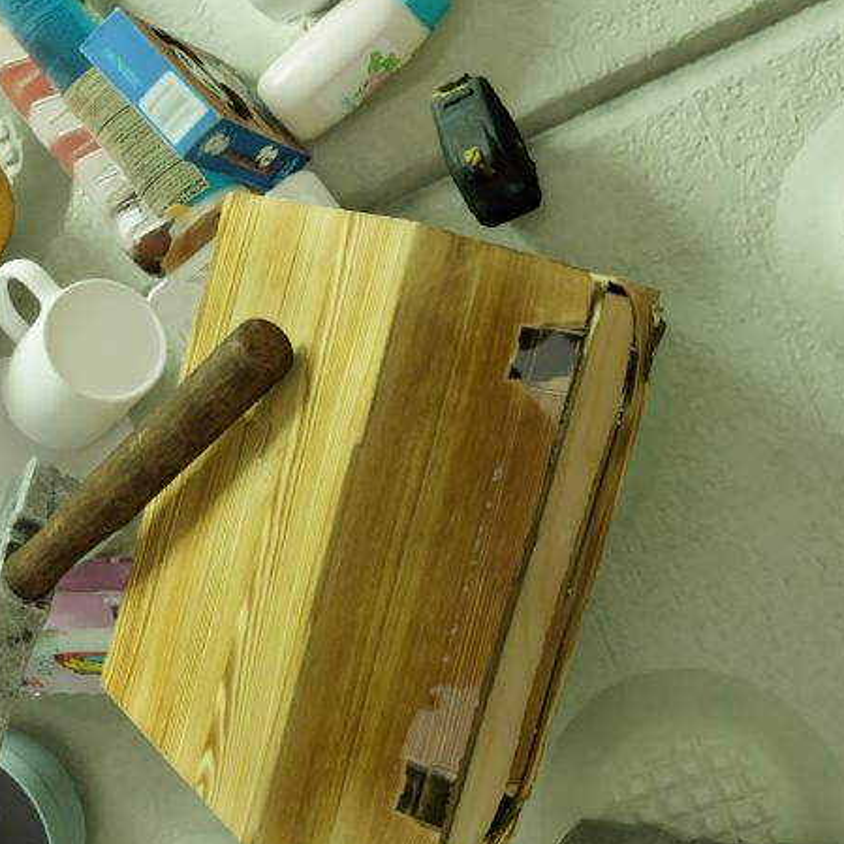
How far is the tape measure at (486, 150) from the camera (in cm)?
94.7
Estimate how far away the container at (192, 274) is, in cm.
99.5
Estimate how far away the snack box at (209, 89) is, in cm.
96.2
